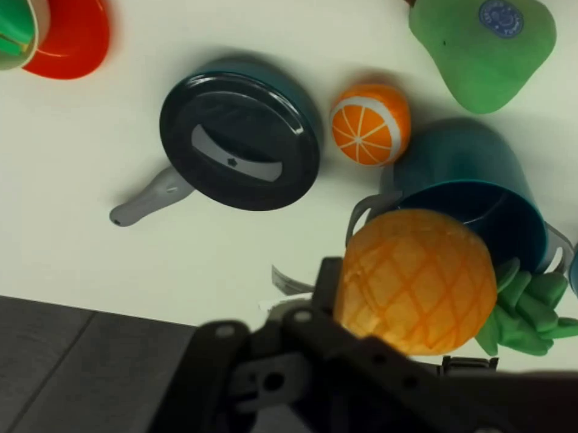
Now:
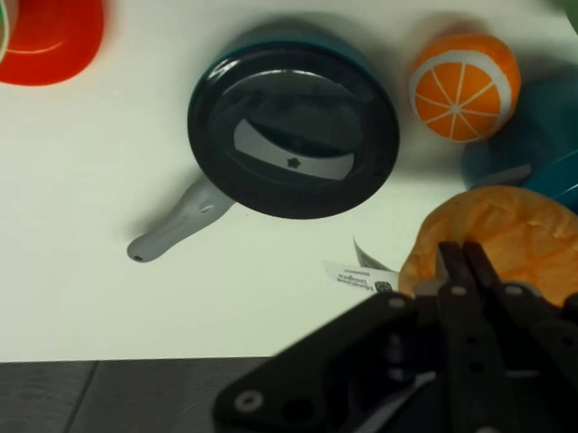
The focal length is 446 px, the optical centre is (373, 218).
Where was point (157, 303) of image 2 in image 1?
[132, 265]
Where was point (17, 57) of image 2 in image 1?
[44, 56]
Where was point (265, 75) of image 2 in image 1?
[218, 94]
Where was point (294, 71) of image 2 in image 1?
[239, 95]
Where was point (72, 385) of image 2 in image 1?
[63, 337]
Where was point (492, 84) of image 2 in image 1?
[384, 124]
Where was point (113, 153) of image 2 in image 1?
[108, 137]
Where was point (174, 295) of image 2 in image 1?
[146, 260]
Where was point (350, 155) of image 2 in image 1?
[279, 163]
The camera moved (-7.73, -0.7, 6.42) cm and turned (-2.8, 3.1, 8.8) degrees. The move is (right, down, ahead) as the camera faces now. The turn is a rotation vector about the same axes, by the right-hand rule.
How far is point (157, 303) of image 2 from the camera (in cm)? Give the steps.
Same point in image 1: (132, 265)
Lens distortion: small
Without the rotation = (132, 265) rotated by (2.8, -3.1, -8.8) degrees = (110, 283)
Parallax in x = 110 - 157 = -47 px
Pixels from centre = 110 - 373 = -263 px
Depth = (focal length · move right - pixels from centre · move ahead) / parallax = (446 · (-7.73) - (-263) · 6.42) / (-47) = (-3447.58 - (-1688.46)) / (-47) = -1759.12 / (-47) = 37.4 cm
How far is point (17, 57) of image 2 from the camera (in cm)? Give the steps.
Same point in image 1: (44, 56)
Lens distortion: small
Without the rotation = (44, 56) rotated by (2.8, -3.1, -8.8) degrees = (-25, 81)
Parallax in x = -25 - 17 = -42 px
Pixels from centre = -25 - 373 = -398 px
Depth = (focal length · move right - pixels from centre · move ahead) / parallax = (446 · (-7.73) - (-398) · 6.42) / (-42) = (-3447.58 - (-2555.16)) / (-42) = -892.42 / (-42) = 21.2 cm
